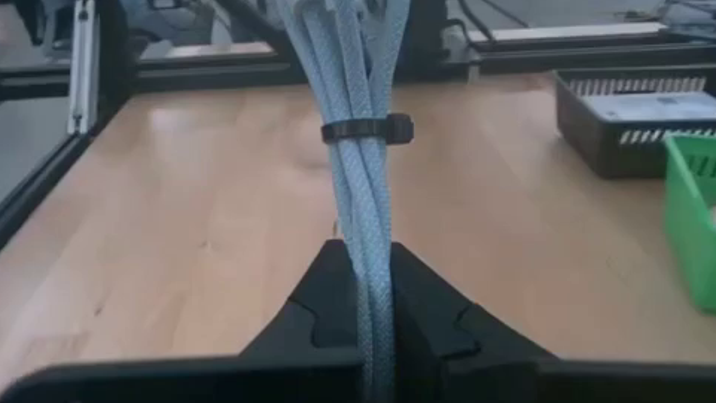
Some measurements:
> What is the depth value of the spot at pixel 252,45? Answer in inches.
around 24.4 in
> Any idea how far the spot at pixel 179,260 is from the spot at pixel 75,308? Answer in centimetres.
around 6.4 cm
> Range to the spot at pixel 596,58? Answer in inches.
around 23.0 in
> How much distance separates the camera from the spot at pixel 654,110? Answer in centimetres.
around 39.4 cm
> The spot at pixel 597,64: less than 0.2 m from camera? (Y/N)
N
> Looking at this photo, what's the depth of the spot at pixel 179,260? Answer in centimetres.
around 30.3 cm
